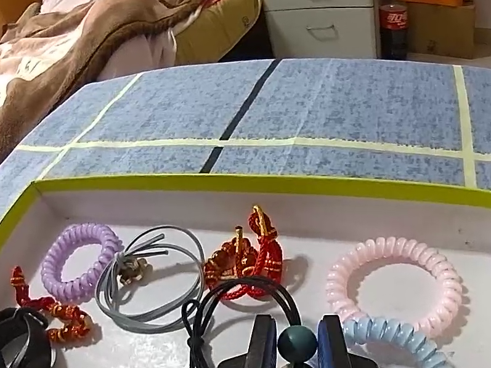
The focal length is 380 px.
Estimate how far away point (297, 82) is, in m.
0.276
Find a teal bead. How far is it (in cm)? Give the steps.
Pixel: (297, 343)
Edge pixels: (297, 325), (297, 363)
Apparent span = 363 − 325 = 38 px
Physical span ≈ 1.3 cm
Distance from the camera = focal length × physical span / apparent span = 380 × 1.3 / 38 = 13.0 cm
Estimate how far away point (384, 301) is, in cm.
14.8
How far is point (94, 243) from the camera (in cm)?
19.6
